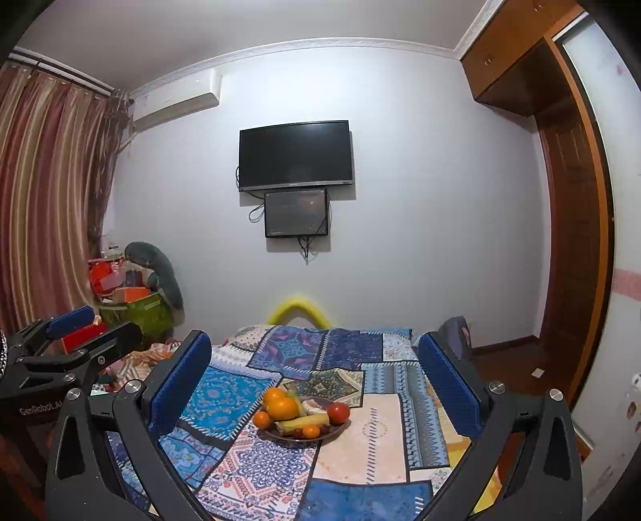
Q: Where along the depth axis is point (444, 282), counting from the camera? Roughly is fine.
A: 1.5 metres
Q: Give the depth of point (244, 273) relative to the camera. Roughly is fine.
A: 1.6 metres
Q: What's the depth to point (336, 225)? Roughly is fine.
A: 1.5 metres
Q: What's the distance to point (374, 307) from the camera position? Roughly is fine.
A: 1.6 metres
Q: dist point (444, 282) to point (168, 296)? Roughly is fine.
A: 1.9 metres
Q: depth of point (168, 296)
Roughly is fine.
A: 1.6 metres
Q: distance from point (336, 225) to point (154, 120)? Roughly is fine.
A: 1.8 metres
